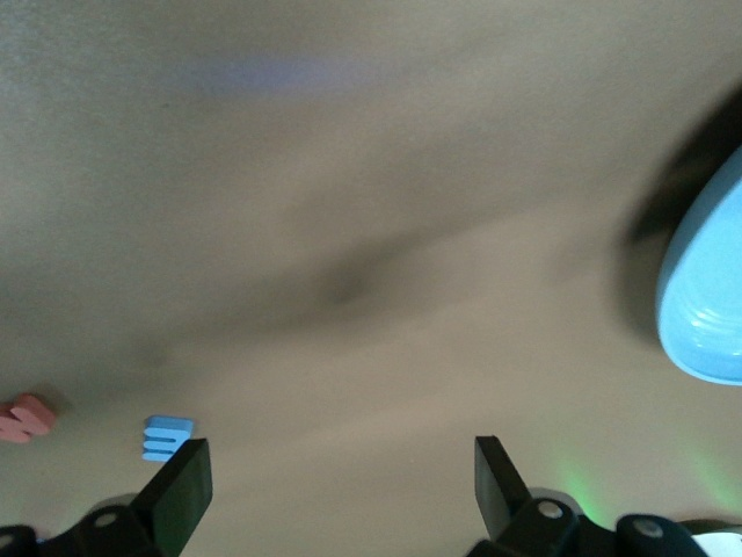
[request] Hey, is the red letter within 90 millimetres of your fingertips right now?
[reply] nope
